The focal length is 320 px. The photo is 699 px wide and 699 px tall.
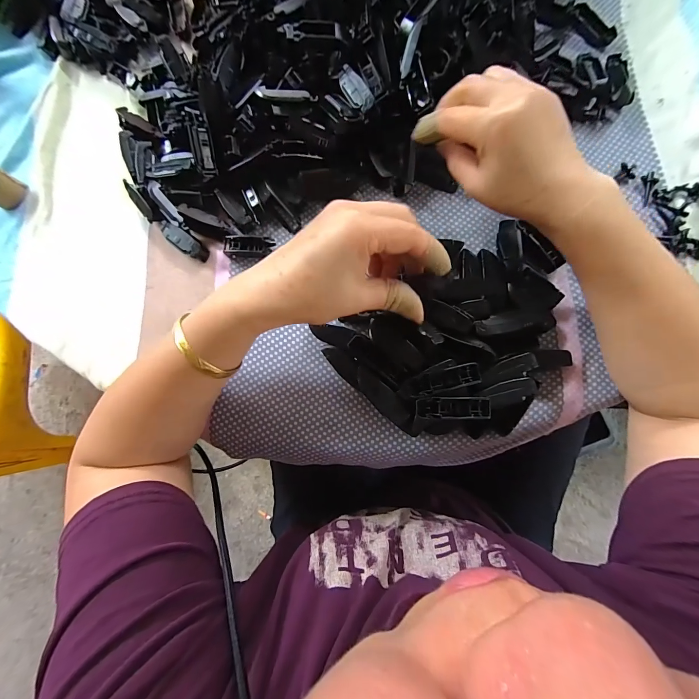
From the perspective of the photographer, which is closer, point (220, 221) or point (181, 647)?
point (181, 647)

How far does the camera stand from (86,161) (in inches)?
13.85

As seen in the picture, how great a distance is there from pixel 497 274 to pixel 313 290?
18.4 centimetres

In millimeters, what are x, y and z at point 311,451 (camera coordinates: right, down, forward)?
(-35, 93, 294)

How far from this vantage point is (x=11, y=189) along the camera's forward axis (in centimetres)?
33.2

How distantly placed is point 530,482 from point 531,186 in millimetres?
417

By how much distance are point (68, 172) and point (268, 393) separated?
0.324m

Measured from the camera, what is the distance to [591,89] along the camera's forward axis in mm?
306

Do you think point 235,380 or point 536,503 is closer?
point 235,380

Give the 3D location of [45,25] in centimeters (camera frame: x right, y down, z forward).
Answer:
(-32.8, -35.0, 34.7)

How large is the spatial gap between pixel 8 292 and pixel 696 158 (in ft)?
2.251

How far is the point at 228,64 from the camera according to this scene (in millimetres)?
295

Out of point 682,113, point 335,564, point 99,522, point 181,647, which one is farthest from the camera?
point 682,113

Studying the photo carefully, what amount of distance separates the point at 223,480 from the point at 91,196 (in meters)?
0.937

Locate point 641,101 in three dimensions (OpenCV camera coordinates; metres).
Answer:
(0.287, -0.244, 0.317)

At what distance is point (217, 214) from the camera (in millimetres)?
315

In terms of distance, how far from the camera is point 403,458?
0.945 ft

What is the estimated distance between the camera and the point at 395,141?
0.300 metres

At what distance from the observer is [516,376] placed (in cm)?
25.9

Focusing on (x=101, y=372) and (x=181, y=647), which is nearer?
(x=181, y=647)

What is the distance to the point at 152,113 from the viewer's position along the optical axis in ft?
1.087

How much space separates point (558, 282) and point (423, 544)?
0.878 feet

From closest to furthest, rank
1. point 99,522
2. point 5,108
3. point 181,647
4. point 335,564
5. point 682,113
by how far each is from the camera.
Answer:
point 181,647
point 99,522
point 335,564
point 682,113
point 5,108
